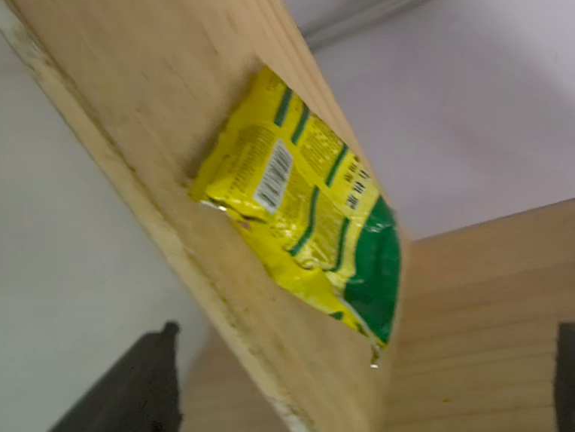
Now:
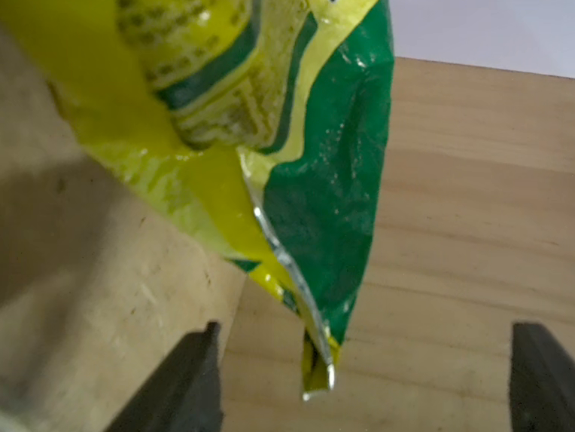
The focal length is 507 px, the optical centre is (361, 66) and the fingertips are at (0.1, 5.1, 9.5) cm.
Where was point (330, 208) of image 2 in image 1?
[375, 292]
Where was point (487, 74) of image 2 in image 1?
[520, 216]
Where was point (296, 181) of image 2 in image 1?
[358, 285]
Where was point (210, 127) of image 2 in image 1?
[307, 260]
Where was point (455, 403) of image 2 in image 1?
[511, 415]
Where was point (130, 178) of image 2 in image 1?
[292, 289]
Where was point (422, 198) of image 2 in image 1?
[484, 308]
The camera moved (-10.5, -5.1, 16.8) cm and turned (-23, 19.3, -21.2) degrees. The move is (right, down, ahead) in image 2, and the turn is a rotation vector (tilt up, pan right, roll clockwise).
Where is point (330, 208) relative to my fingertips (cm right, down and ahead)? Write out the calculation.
Same point in image 1: (375, 292)
Lens distortion: small
Without the rotation = (375, 292) rotated by (23, -19.3, 21.2) degrees = (161, 43)
Parallax in x = 161 - 330 = -169 px
Pixels from centre = 161 - 361 = -200 px
Depth = (focal length * move right - pixels from centre * move ahead) / parallax = (507 * (-10.5) - (-200) * 16.8) / (-169) = (-5323.5 - (-3360)) / (-169) = -1963.5 / (-169) = 11.6 cm
Right of the camera ≈ -0.7 cm
Down from the camera ≈ 3.0 cm
Offset = (right, down, depth) - fingertips = (-0.7, 3.0, 11.6) - (0.1, 5.1, 9.5) = (-0.8, -2.1, 2.1) cm
Between the fingers? no
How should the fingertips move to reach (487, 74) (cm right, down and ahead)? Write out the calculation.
Same point in image 1: (520, 216)
Lens distortion: small
Without the rotation = (520, 216) rotated by (23, -19.3, 21.2) degrees = (320, 22)
Parallax in x = 320 - 487 = -167 px
Pixels from centre = 320 - 361 = -41 px
Depth = (focal length * move right - pixels from centre * move ahead) / parallax = (507 * (-10.5) - (-41) * 16.8) / (-167) = (-5323.5 - (-688.8)) / (-167) = -4634.7 / (-167) = 27.8 cm
Right of the camera = (x - centre x) * depth / focal length = (487 - 361) * 27.8 / 507 = 6.9 cm
Down from the camera = (y - centre y) * depth / focal length = (74 - 66) * 27.8 / 507 = 0.4 cm
Offset = (right, down, depth) - fingertips = (6.9, 0.4, 27.8) - (0.1, 5.1, 9.5) = (6.8, -4.7, 18.3) cm
Between the fingers? no
